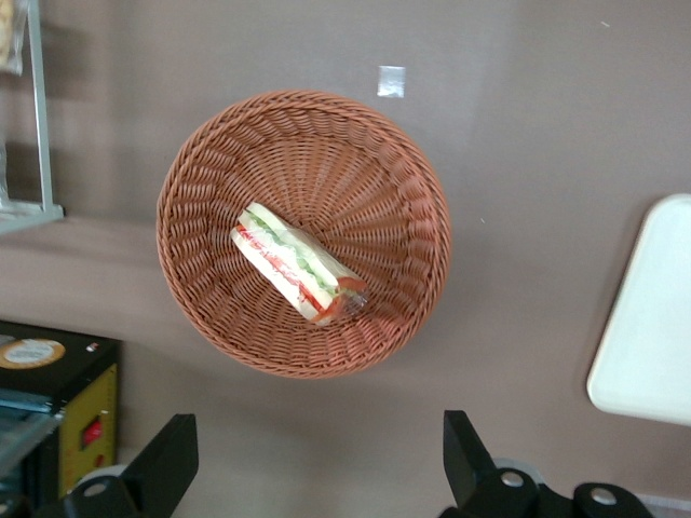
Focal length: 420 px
Please estimate how far the surface at (x=293, y=360) lies from the surface at (x=134, y=62). Answer in centimetres. Number only. Answer: 35.6
So how far away from us is the surface at (x=134, y=62) in this picture? Answer in centimetres. Number only. Answer: 43.0
From the camera, how far is the surface at (x=396, y=357)? Answer in centimetres. Number only. Answer: 50.9
Distance from camera to the surface at (x=661, y=339): does it exceed 80cm? Write 1 for yes and 0 for no. Answer: 0
Let me know the depth of the surface at (x=293, y=360). Answer in centimetres. Number only. Answer: 46.1
Depth reading at the surface at (x=649, y=60)? Answer in centimetres. Number only. Answer: 41.8
In this picture, how far from the camera is the surface at (x=646, y=311)? Answer in centimetres. Number only. Answer: 48.3
Could you estimate how far the surface at (x=270, y=386) is from the camera? Answer in centimetres. Number only. Answer: 52.4
